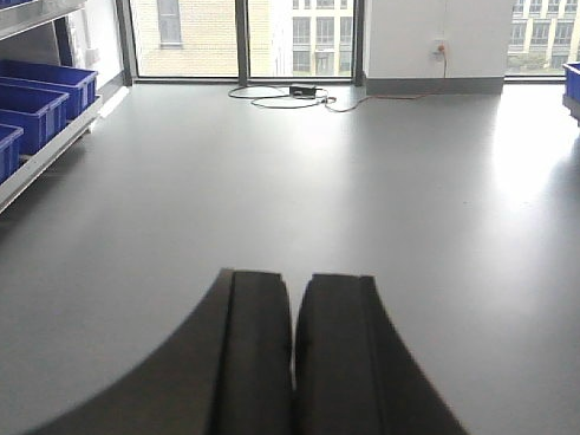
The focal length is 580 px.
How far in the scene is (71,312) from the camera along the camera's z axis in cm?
166.1

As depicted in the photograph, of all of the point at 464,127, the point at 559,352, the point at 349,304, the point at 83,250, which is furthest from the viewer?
the point at 464,127

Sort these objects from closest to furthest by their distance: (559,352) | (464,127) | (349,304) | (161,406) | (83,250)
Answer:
(161,406) → (349,304) → (559,352) → (83,250) → (464,127)

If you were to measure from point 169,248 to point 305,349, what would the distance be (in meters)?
2.015

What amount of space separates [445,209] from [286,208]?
0.624 m

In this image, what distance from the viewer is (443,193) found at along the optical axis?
237.2cm

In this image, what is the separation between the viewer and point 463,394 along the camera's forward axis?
1446 mm

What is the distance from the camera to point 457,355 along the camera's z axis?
1568 millimetres

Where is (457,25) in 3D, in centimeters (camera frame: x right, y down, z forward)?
(100.0, -114.5, 344.3)

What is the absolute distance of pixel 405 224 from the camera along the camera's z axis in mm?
2198

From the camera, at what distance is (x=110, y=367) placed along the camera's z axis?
1514 millimetres

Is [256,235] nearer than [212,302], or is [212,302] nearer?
[212,302]

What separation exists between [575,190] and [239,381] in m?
2.614

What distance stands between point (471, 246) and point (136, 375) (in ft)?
6.847

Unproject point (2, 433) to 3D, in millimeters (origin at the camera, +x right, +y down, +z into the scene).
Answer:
(-643, 482, 1331)

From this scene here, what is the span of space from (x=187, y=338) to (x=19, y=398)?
4.978 ft

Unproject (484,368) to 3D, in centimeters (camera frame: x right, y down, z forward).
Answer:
(49.5, 38.1, 152.0)

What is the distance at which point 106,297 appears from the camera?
5.794 feet

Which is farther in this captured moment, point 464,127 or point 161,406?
point 464,127

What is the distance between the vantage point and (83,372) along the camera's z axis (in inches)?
58.73

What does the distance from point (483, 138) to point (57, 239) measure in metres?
2.072

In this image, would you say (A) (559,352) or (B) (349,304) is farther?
(A) (559,352)

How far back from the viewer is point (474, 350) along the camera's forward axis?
158.1 centimetres
